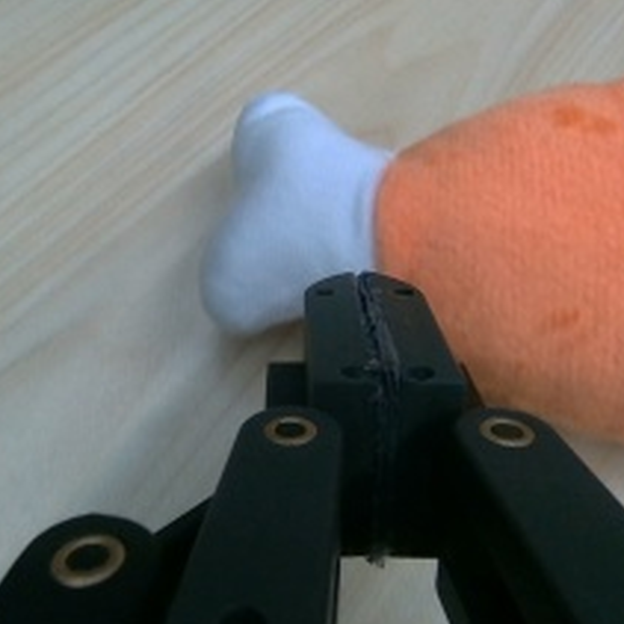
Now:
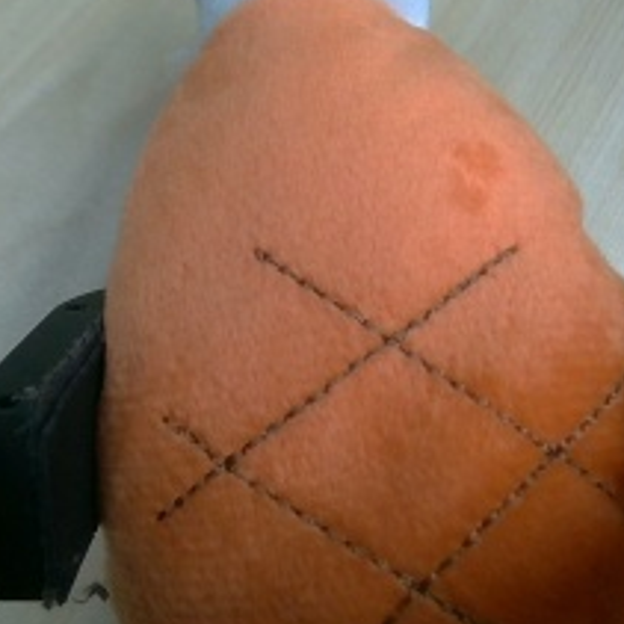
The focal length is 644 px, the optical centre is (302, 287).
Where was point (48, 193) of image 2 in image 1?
[358, 110]
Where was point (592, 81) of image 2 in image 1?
out of view
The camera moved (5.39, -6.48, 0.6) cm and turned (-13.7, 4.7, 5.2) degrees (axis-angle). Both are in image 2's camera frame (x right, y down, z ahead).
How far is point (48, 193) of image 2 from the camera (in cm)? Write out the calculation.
Match in image 1: (358, 110)
Lens distortion: small
With the camera's turn undone = (358, 110) rotated by (13.7, -4.7, -5.2) degrees = (283, -73)
Shift in y = -73 - 193 = -266 px
Pixels from centre = -73 - 287 = -360 px
Depth = (focal length * move down - pixels from centre * move ahead) / shift = (644 * (-6.48) - (-360) * 0.6) / (-266) = (-4173.12 - (-216)) / (-266) = -3957.12 / (-266) = 14.9 cm
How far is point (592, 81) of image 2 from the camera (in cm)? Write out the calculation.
Match in image 1: out of view, so can't triangulate
Depth by eye ~ 16.9 cm
